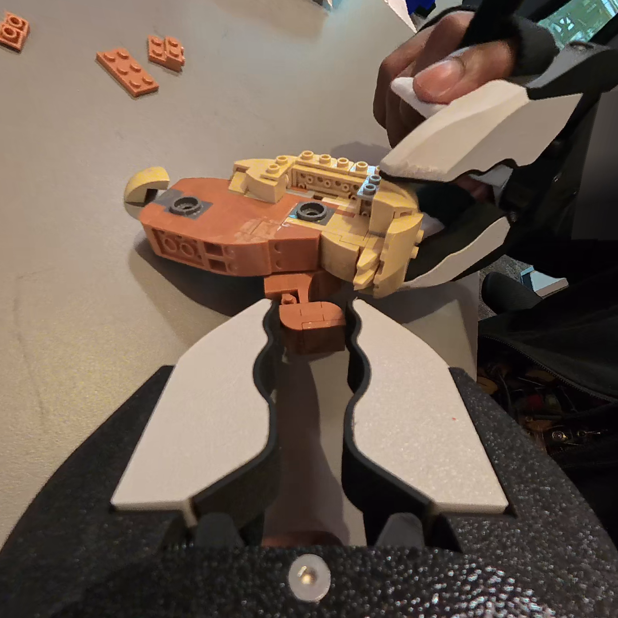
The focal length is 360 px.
Of the small blue-grey studs at (369,187) and the small two-stud plate at (13,30), the more distant from the viewpoint is the small two-stud plate.
Measured from the camera, the longer flat plate at (127,72) sits behind the grey desk at (3,323) by 7 cm.
The Euclidean distance from the longer flat plate at (127,72) to the small blue-grey studs at (369,187) measures 14 cm.
